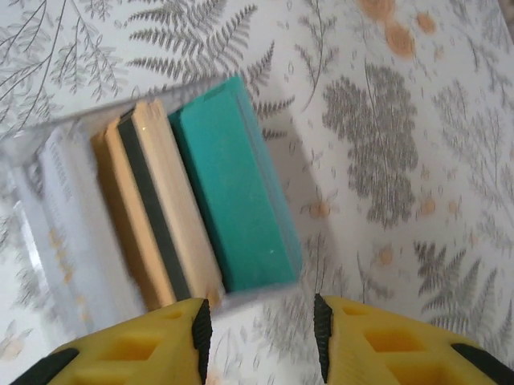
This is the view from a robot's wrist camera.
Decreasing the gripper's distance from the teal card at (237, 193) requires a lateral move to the left.
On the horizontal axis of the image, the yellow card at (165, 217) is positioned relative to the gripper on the left.
